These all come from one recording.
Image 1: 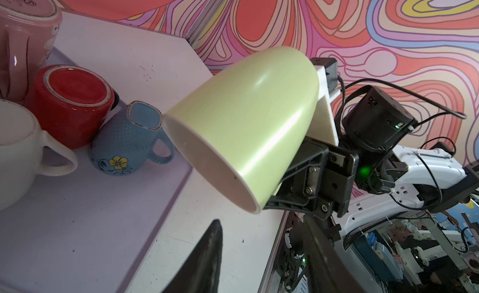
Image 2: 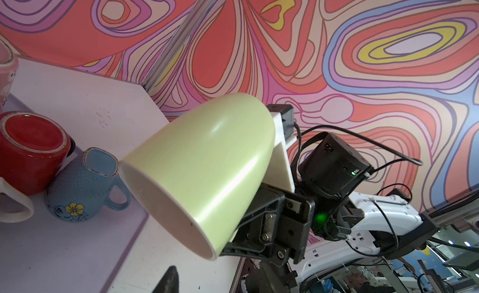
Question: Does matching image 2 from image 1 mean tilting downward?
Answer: no

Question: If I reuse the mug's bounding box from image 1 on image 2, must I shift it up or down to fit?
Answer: down

